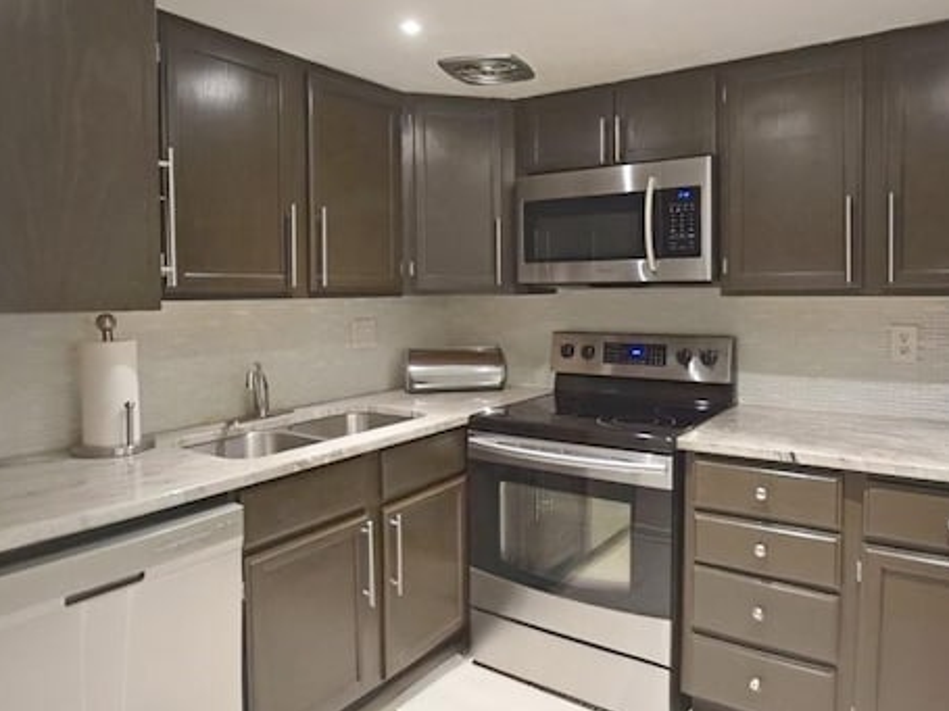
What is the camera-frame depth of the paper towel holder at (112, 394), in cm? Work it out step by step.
Opposite edges: (111, 313), (111, 457)
Actual size across the view ≈ 39.2 cm
Size in pixels = 457 - 313 = 144 px
Focal length ≈ 660 px
Distance from the camera = focal length * actual size / size in pixels = 660 * 39.2 / 144 = 179.7 cm
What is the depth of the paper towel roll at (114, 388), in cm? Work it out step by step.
Opposite edges: (112, 341), (114, 450)
Actual size across the view ≈ 29.5 cm
Size in pixels = sqrt((114 - 112)^2 + (450 - 341)^2) = 109 px
Distance from the camera = focal length * actual size / size in pixels = 660 * 29.5 / 109 = 178.6 cm
